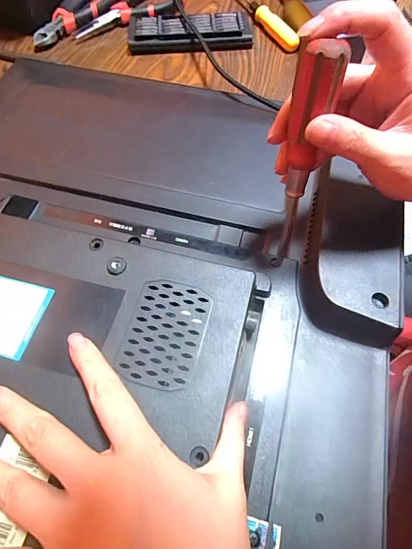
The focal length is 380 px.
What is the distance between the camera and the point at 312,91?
0.177 m

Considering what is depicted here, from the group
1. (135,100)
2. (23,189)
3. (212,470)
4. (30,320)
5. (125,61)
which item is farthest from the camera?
(125,61)

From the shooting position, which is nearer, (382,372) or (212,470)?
(212,470)

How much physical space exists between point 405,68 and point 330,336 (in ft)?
0.529

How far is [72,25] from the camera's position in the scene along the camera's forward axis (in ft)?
1.532

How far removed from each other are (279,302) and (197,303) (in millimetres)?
61

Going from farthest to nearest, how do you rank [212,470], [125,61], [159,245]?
1. [125,61]
2. [159,245]
3. [212,470]

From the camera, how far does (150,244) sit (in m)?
0.282

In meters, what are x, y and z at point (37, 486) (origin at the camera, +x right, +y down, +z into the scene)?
(-0.074, 0.093, 0.176)

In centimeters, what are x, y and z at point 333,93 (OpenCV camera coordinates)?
(6.2, -8.7, 17.6)

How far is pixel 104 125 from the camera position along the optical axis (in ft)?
1.163

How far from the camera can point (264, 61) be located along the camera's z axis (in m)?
0.447

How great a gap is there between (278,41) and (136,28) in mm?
180

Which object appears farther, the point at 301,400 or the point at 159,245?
the point at 159,245

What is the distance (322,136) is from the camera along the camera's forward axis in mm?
182

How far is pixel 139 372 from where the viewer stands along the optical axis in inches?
8.42

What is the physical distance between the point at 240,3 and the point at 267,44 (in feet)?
0.324

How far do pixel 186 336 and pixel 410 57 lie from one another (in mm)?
185

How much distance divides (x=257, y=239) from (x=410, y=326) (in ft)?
1.123

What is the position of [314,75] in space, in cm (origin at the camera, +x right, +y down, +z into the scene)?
(5.1, -9.4, 17.1)

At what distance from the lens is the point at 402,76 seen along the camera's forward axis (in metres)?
0.180

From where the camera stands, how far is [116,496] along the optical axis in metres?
0.162

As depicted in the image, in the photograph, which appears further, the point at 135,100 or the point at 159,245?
the point at 135,100
